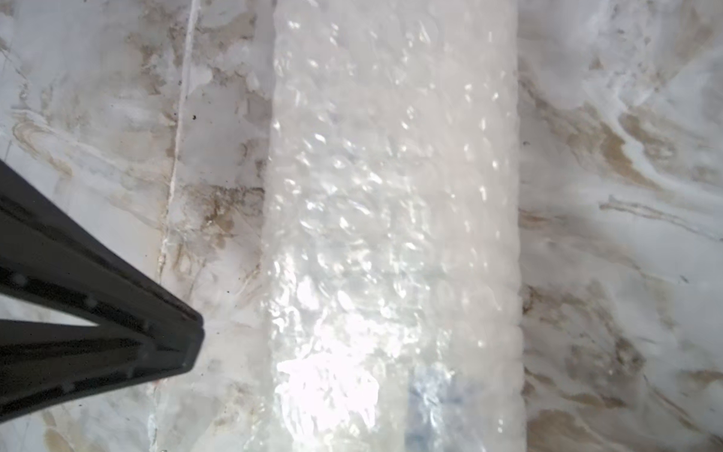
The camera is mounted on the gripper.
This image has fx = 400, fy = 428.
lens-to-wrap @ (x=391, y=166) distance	0.13m
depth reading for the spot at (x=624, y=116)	0.16m
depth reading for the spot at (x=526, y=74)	0.17m
